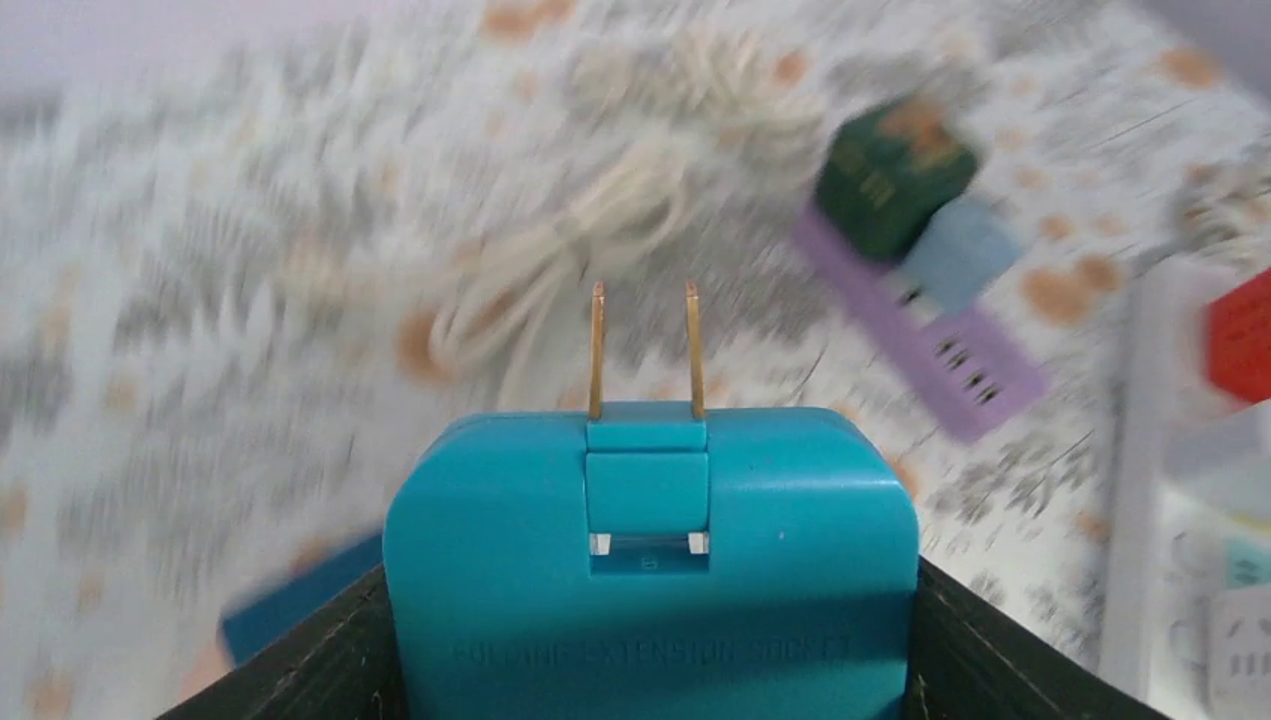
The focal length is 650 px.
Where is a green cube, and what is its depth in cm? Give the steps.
Location: (903, 165)
Opposite edges: (841, 126), (933, 212)
Span in the image = sqrt((933 - 841)^2 + (212 - 126)^2) = 126 px
Actual span: about 6.2 cm
Depth = focal length * actual span / span in the image = 650 * 6.2 / 126 = 32.0 cm
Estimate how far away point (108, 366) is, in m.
0.320
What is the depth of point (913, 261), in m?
0.341
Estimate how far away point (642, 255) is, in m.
0.379
